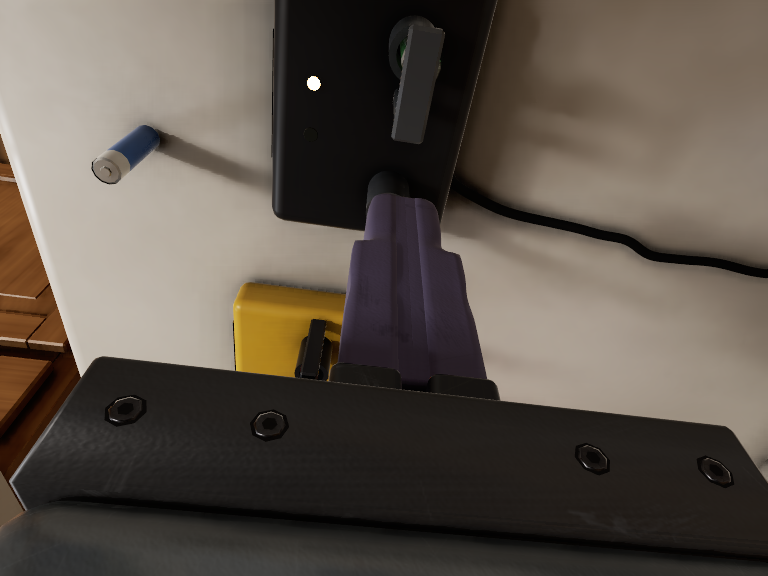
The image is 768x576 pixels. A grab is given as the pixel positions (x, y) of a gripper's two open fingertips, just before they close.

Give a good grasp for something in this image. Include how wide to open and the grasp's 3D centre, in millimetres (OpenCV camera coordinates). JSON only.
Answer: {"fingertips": [[103, 121], [158, 176]], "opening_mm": 36, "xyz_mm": [-134, -74, 252]}

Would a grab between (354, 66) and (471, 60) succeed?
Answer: Yes

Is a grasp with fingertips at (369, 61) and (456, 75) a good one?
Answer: Yes

